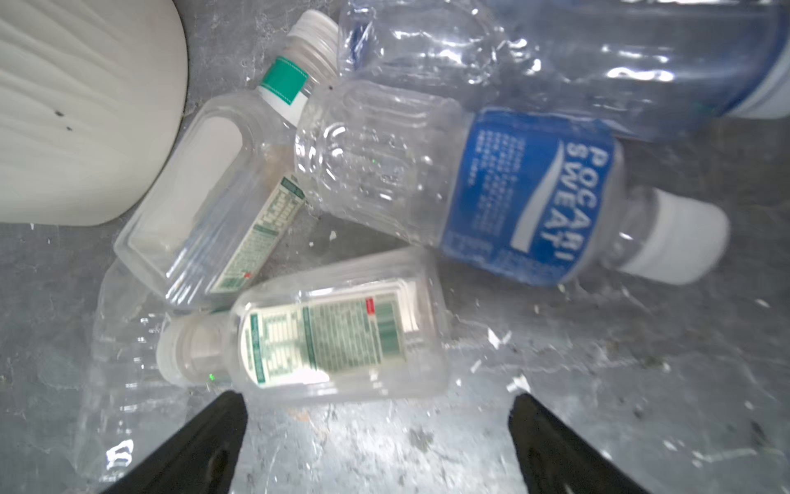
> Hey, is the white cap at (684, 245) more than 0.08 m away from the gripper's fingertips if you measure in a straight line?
yes
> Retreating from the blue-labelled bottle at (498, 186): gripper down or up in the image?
down
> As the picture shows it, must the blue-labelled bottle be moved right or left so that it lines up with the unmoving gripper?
left
